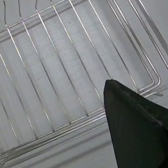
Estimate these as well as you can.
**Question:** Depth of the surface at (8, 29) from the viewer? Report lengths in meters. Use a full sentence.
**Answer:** The surface at (8, 29) lies at roughly 0.482 m from the camera.

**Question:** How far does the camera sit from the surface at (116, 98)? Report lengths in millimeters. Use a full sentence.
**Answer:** Along the camera's viewing axis, the surface at (116, 98) is 130 mm out.

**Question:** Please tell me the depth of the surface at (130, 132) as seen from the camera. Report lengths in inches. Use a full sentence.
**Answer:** The z-distance from the camera to the surface at (130, 132) is 4.4 in.

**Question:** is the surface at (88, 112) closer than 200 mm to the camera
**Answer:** No.

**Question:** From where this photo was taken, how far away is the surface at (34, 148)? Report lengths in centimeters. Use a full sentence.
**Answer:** From where the picture was taken, the surface at (34, 148) is about 45.8 cm away.

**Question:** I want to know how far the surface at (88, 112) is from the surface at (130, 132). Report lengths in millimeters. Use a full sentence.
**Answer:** The surface at (130, 132) lies at a distance from the surface at (88, 112) of about 359 mm.

